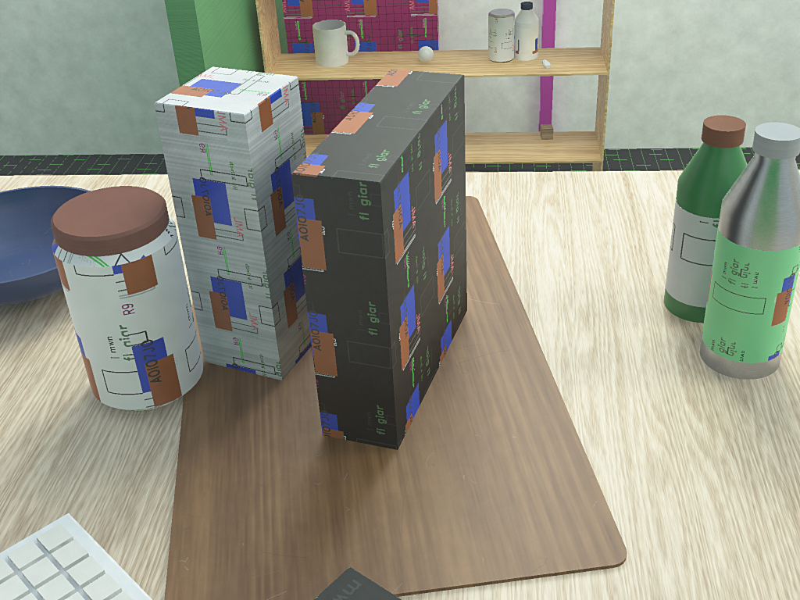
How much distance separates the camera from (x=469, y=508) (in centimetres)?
61.9

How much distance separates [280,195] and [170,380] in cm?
15.7

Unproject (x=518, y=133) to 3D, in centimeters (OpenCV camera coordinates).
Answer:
(32.7, -46.1, 270.3)

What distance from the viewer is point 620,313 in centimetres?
79.7

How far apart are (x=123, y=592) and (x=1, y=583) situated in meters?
0.076

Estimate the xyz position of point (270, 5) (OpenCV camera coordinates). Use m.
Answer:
(-0.332, -0.756, 2.514)

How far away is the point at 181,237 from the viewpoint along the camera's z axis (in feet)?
2.302

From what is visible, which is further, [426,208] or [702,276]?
[702,276]

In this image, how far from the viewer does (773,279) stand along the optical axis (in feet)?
2.200

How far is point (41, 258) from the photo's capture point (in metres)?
0.910

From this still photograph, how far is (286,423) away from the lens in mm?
697

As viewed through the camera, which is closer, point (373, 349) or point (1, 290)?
point (373, 349)

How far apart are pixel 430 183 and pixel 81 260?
23.6 cm

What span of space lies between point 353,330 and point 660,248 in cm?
37.5

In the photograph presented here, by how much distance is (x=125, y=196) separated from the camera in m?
0.684

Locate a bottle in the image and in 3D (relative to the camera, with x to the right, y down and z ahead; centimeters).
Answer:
[755, 260], at (24.2, -2.7, 66.5)

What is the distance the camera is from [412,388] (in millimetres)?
680

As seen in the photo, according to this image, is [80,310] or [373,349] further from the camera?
[80,310]
